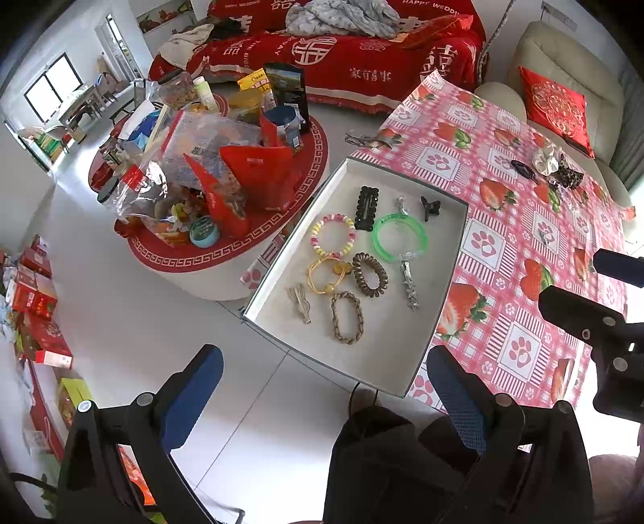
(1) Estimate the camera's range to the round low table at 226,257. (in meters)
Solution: Approx. 0.581 m.
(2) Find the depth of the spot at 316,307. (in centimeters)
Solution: Approx. 31.0 cm.
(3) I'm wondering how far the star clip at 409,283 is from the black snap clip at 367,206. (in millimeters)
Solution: Approx. 129 mm.
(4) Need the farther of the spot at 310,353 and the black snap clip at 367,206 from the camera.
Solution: The black snap clip at 367,206.
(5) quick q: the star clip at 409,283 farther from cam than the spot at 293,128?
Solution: Nope.
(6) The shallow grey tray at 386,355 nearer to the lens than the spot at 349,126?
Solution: Yep.
